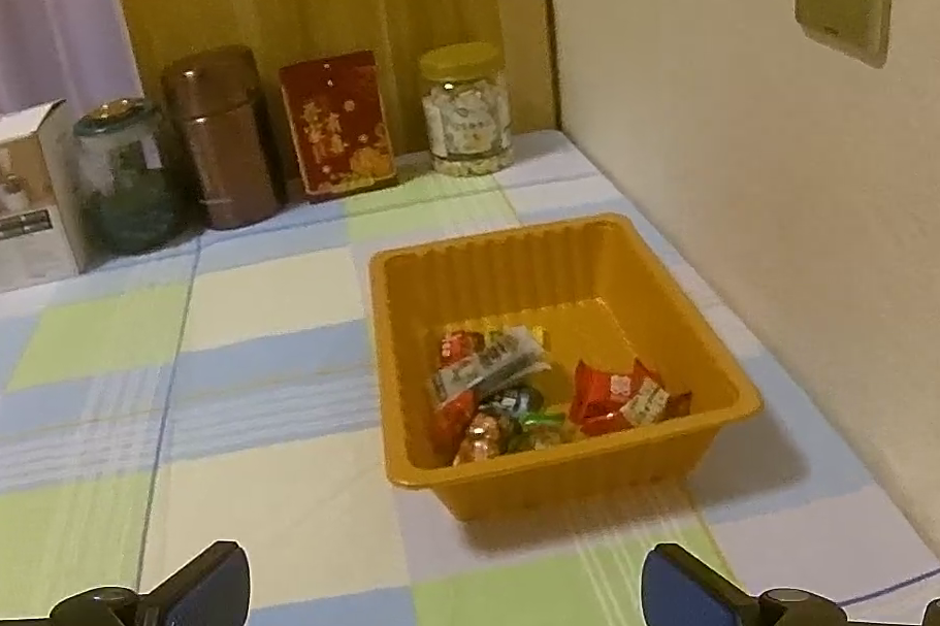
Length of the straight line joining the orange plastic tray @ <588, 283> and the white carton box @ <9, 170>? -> 62.2 cm
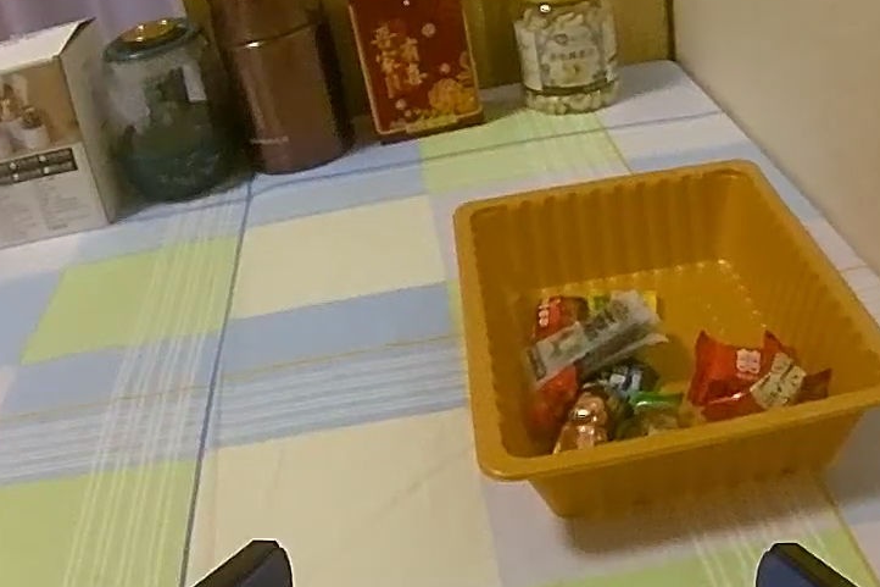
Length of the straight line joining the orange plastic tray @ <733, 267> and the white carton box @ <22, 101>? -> 64.8 cm
